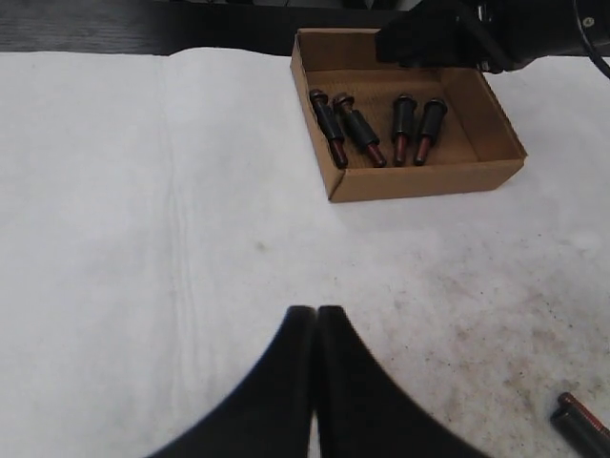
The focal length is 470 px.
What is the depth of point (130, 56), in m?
0.395
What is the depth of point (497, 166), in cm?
36.0
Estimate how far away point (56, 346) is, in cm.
26.5
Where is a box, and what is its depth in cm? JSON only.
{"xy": [419, 182], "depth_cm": 35.7}
